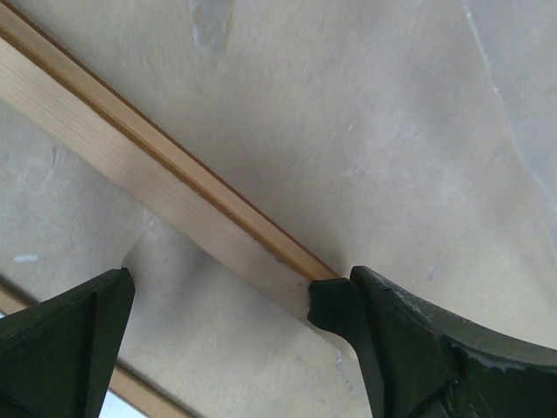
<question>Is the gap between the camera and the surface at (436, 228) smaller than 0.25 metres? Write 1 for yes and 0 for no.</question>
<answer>1</answer>
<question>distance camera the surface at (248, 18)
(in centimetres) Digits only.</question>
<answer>12</answer>
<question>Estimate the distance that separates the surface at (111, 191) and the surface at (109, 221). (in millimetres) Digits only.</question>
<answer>12</answer>
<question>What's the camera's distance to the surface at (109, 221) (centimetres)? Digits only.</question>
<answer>14</answer>
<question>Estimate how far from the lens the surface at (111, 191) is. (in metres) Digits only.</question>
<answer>0.13</answer>
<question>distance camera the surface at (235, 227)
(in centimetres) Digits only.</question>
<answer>14</answer>
